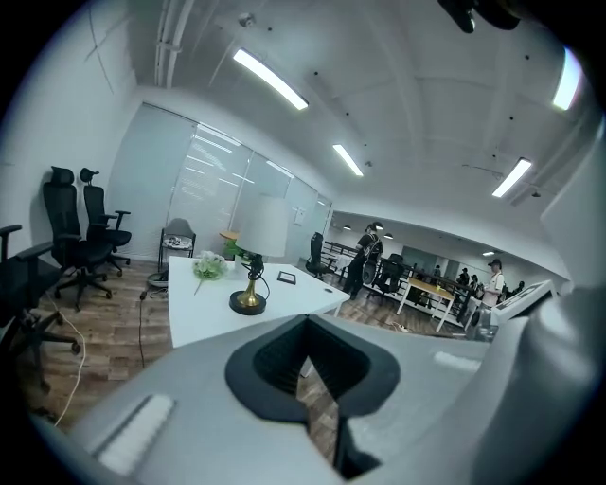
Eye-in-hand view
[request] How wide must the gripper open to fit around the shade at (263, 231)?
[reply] Approximately 12.6 centimeters.
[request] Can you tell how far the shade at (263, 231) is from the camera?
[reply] Approximately 37.7 centimeters.
